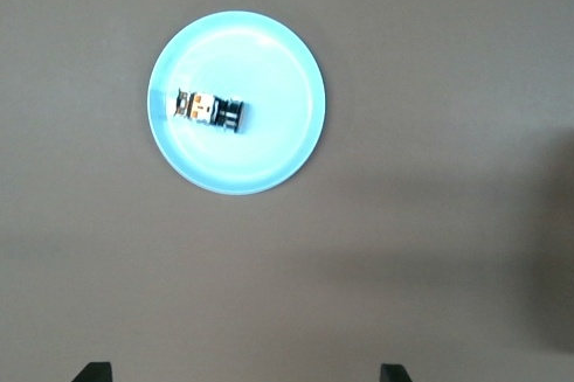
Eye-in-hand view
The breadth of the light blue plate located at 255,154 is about 0.185 meters.
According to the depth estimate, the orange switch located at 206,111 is 0.452 meters from the camera.
